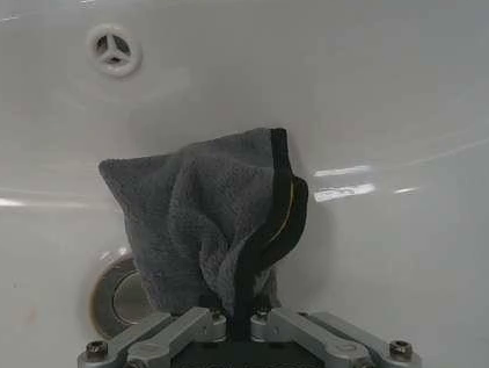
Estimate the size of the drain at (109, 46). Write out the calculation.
Actual size ~ 2.5 cm
Opposite edges: (97, 27), (128, 73)
Size in pixels = sqrt((128 - 97)**2 + (73 - 27)**2) = 55 px
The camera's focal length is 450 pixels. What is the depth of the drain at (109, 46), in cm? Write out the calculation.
Distance from the camera = focal length * actual size / size in pixels = 450 * 2.5 / 55 = 20.5 cm
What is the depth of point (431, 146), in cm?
23.1
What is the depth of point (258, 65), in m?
0.21
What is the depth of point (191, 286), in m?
0.20
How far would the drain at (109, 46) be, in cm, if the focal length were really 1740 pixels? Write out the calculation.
Distance from the camera = focal length * actual size / size in pixels = 1740 * 2.5 / 55 = 79.1 cm
